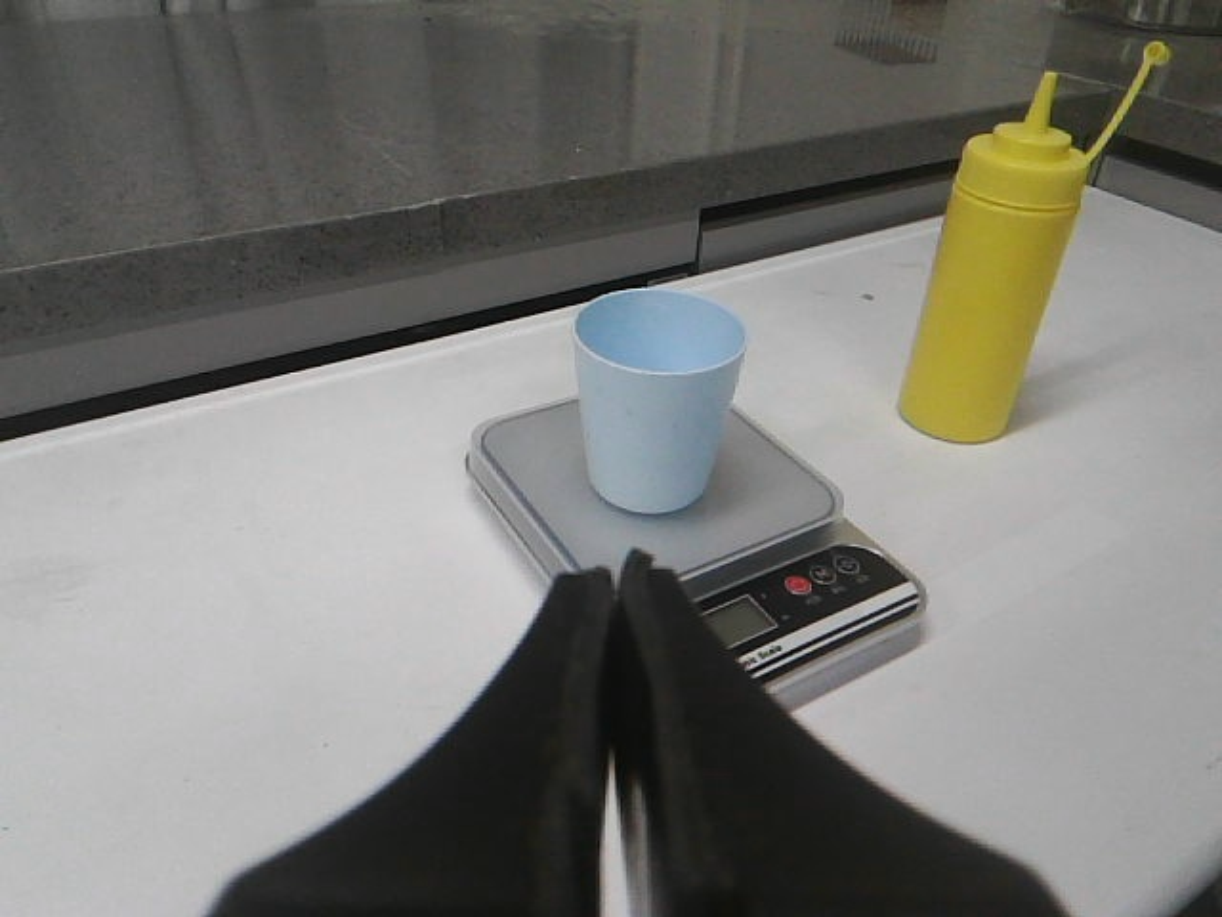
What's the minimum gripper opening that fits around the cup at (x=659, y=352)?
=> ~6.4 centimeters
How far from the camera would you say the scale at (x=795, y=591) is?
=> ~41.4 centimeters
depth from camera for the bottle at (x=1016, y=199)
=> ~47.2 centimeters
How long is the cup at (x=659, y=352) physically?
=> ~10.3 centimeters
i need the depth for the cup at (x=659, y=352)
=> ~44.6 centimeters
